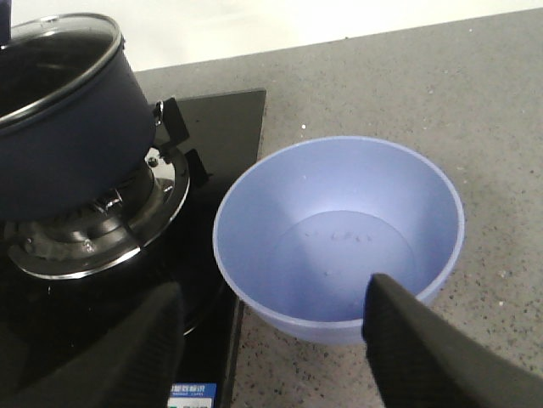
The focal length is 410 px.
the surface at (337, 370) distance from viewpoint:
0.261 metres.
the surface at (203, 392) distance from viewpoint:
0.262 metres.
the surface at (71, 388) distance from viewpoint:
0.067 metres.
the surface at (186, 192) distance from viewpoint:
0.388 metres.
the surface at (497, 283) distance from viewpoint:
0.280 metres.
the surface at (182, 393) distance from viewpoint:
0.263 metres.
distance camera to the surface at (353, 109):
0.448 metres.
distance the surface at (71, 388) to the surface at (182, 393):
0.219 metres.
